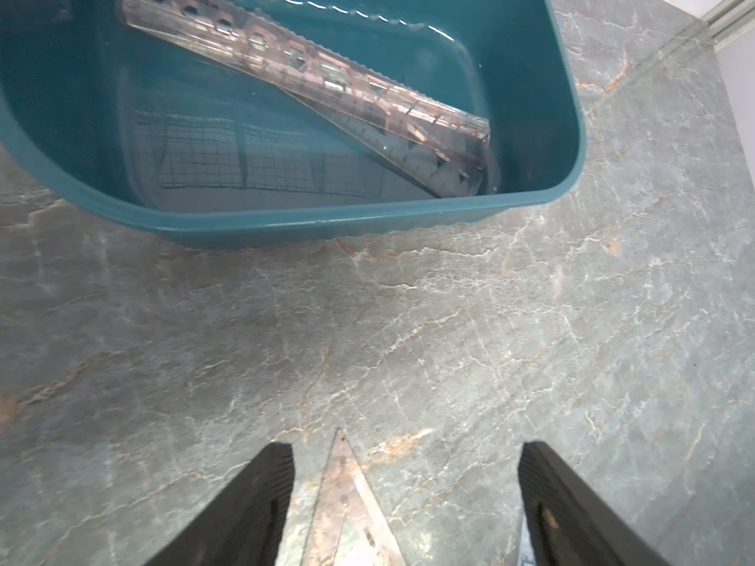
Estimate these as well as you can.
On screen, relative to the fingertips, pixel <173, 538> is lower.
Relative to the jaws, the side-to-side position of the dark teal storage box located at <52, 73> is 13.1 cm left.
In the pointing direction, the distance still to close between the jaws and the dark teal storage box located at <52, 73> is 7.8 cm.
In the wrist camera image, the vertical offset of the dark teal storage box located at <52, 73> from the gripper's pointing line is 9.9 cm up.
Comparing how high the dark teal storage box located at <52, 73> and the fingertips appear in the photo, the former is higher.
